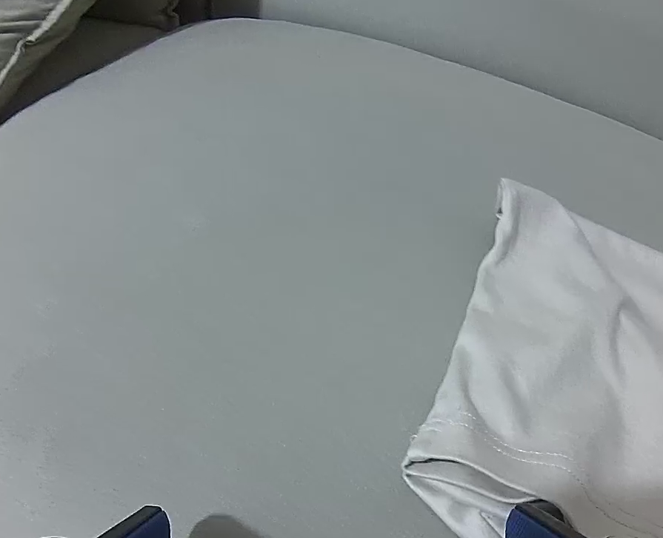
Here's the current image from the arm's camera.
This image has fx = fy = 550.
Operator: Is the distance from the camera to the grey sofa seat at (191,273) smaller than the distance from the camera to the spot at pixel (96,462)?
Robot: No.
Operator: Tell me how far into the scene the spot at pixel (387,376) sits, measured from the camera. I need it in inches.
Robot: 9.0in.
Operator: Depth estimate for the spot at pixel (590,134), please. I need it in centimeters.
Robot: 43.9cm.
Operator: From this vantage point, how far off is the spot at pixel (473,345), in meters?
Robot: 0.239m.
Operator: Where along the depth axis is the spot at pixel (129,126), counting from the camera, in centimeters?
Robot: 37.8cm.
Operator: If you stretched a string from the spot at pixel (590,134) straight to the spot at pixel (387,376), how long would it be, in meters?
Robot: 0.337m.
